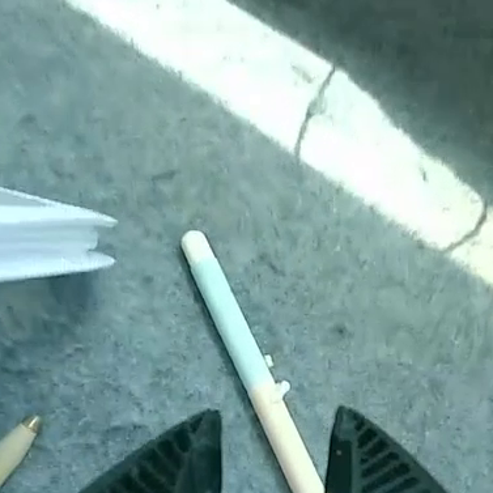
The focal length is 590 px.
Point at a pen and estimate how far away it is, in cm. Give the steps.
Position in the image: (237, 340)
Edges: (249, 398), (287, 380)
Size in pixels = sqrt((287 - 249)**2 + (398 - 380)**2) = 42 px
True size ~ 1.8 cm
Distance from the camera = focal length * true size / size in pixels = 590 * 1.8 / 42 = 25.3 cm
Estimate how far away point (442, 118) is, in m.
0.290
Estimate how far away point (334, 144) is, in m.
0.279
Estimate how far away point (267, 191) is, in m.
0.268
